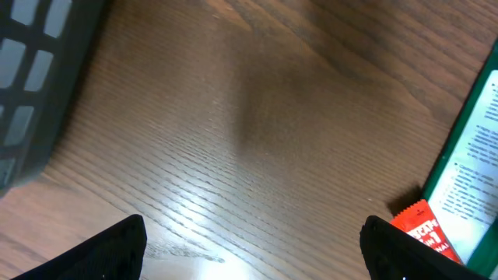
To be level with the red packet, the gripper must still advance 0.074 m.
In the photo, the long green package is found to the right of the gripper.
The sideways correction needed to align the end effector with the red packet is 0.126 m to the right.
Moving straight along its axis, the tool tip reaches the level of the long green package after 0.087 m.
